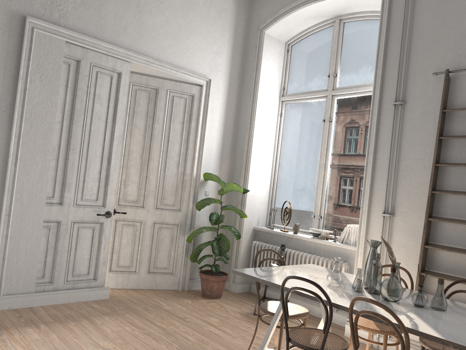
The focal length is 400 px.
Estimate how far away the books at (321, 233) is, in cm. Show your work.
Edge pixels: (309, 231), (330, 231)
Actual size ≈ 27.0 cm
Apparent size = 330 - 309 = 21 px
Depth = focal length × actual size / apparent size = 400 × 27.0 / 21 = 514.3 cm
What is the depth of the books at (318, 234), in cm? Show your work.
Edge pixels: (310, 234), (329, 235)
Actual size ≈ 24.0 cm
Apparent size = √((329 - 310)² + (235 - 234)²) = 19 px
Depth = focal length × actual size / apparent size = 400 × 24.0 / 19 = 505.3 cm
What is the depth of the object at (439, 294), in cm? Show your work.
Edge pixels: (438, 278), (438, 310)
Actual size ≈ 22.3 cm
Apparent size = 310 - 278 = 32 px
Depth = focal length × actual size / apparent size = 400 × 22.3 / 32 = 278.8 cm
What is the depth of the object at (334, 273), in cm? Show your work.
Edge pixels: (334, 257), (338, 286)
Actual size ≈ 23.2 cm
Apparent size = √((338 - 334)² + (286 - 257)²) = 29 px
Depth = focal length × actual size / apparent size = 400 × 23.2 / 29 = 320.0 cm
